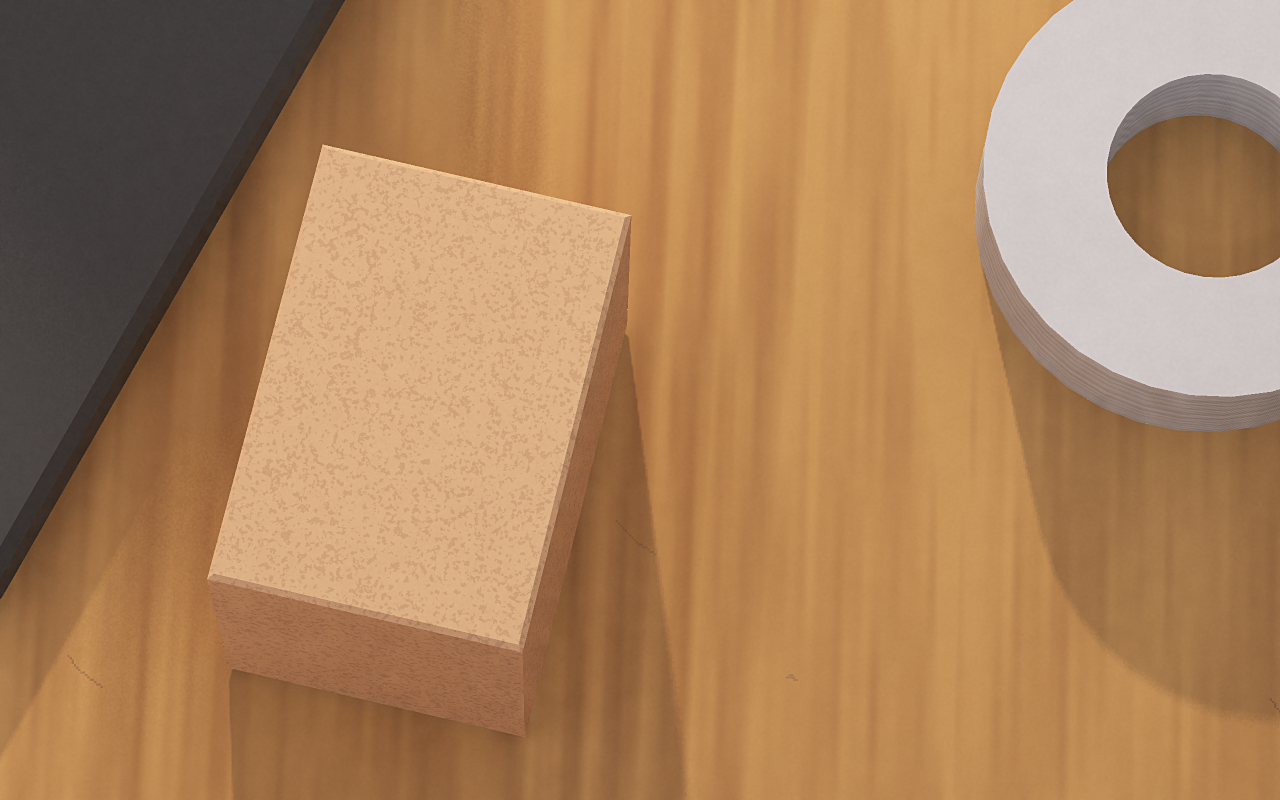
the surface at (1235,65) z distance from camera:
0.859 meters.
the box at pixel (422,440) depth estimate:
0.804 meters.
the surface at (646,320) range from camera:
0.866 meters.
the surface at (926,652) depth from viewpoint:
0.852 meters.
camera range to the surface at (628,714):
0.849 meters.
